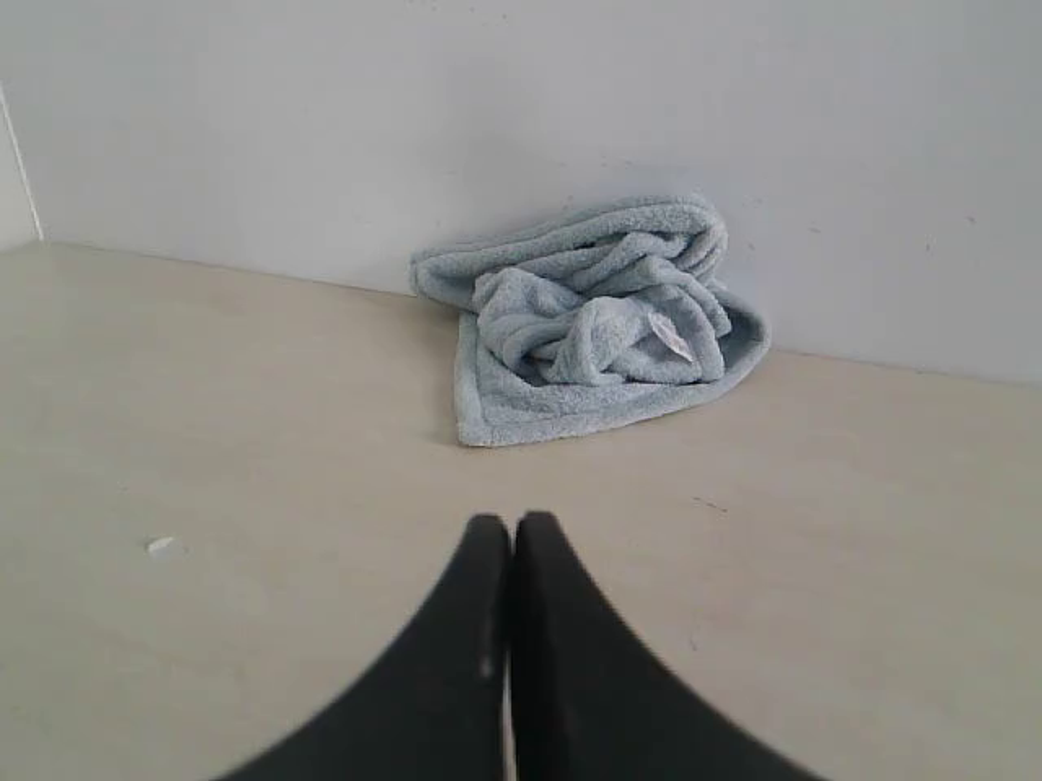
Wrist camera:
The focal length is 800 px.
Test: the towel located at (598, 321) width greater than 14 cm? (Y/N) Y
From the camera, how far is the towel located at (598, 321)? 58.1 cm
